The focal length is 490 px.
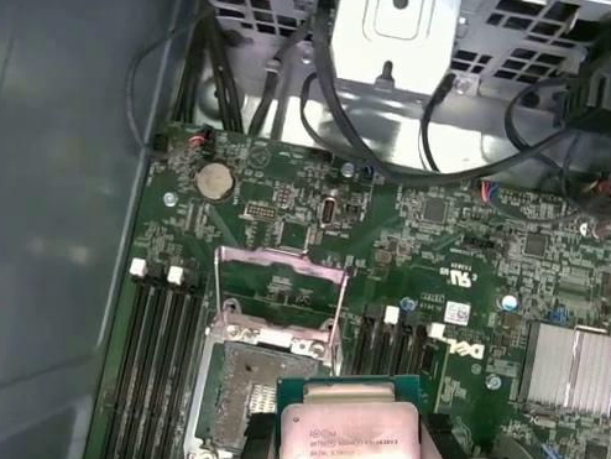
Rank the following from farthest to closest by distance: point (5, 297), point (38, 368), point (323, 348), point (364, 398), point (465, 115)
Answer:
point (465, 115), point (323, 348), point (38, 368), point (5, 297), point (364, 398)

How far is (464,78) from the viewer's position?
0.288 m

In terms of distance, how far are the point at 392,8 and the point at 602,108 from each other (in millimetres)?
95

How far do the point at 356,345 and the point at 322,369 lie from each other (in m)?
0.023

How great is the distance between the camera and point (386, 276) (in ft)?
0.881

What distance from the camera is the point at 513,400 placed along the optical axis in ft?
0.851

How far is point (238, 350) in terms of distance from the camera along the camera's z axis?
0.265 metres

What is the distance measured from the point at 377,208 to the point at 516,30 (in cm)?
11.0

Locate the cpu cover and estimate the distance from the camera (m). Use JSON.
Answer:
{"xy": [277, 285], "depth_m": 0.271}

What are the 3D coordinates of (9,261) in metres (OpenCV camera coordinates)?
(-0.105, 0.011, 0.176)

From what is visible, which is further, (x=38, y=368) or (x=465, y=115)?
(x=465, y=115)

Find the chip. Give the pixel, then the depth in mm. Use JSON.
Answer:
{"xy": [343, 454], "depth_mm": 148}

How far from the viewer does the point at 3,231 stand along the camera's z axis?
6.54 inches

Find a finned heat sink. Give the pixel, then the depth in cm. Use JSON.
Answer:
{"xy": [569, 366], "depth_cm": 24.9}

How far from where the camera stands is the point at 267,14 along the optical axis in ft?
0.879

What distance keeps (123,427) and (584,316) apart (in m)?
0.259

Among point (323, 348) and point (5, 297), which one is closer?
point (5, 297)

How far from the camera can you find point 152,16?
25.5 cm

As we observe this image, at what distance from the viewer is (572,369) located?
0.248 m

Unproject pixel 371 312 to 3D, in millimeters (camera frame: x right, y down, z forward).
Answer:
(35, 44, 257)
